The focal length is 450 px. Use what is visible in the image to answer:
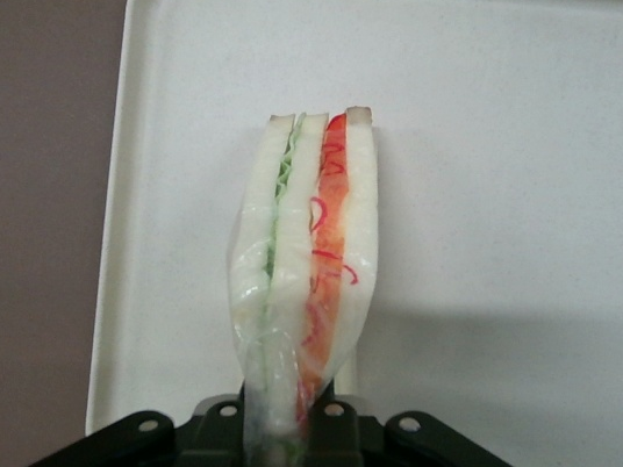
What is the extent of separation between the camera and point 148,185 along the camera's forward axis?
0.738 feet

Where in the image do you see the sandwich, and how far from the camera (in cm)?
(306,259), 14.2 cm

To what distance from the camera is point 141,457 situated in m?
0.103

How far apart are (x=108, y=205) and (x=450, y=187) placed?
6.42 inches

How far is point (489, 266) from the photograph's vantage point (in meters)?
0.211

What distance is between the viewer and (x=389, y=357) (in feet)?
0.707

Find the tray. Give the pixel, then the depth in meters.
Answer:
[535,178], 0.208 meters

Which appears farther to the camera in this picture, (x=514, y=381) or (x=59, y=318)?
(x=59, y=318)

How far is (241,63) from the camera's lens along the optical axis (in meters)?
0.219

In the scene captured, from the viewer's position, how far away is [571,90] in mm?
206

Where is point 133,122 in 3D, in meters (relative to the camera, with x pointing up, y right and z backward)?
(0.054, -0.087, -0.222)

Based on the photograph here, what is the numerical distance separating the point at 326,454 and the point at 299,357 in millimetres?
34

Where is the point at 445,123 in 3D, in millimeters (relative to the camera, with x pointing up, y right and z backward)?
(52, 64, -211)

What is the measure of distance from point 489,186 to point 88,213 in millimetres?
198

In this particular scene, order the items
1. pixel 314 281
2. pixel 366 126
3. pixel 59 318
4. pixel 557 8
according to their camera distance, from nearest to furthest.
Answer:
pixel 314 281 < pixel 366 126 < pixel 557 8 < pixel 59 318

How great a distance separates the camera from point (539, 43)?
8.14 inches

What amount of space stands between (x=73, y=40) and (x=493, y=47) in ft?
0.679

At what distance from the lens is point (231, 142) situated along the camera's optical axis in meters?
0.220
